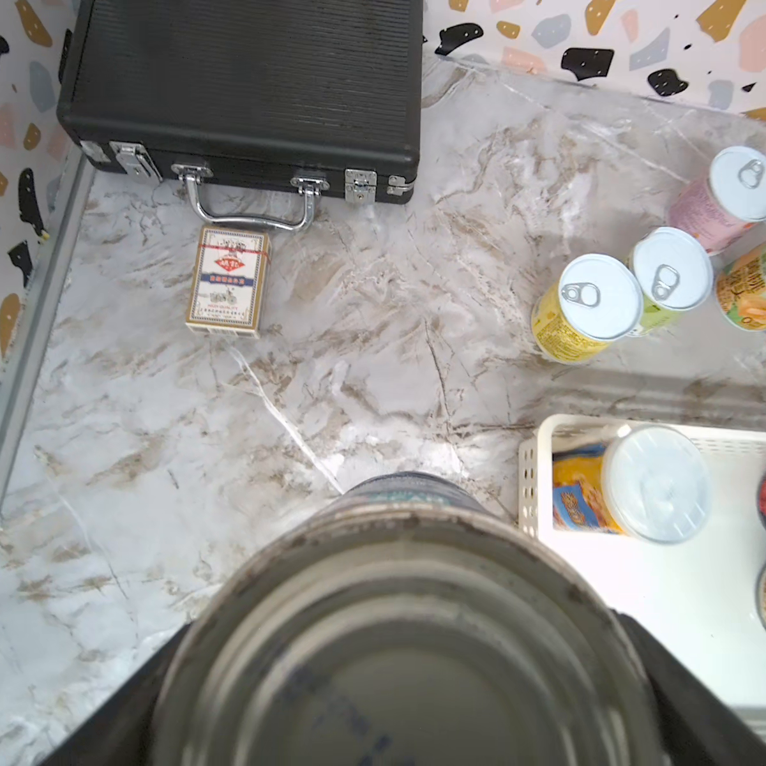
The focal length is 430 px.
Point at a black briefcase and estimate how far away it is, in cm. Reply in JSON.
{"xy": [258, 94], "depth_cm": 36.7}
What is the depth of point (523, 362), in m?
0.411
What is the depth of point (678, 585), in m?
0.382
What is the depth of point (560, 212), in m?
0.450
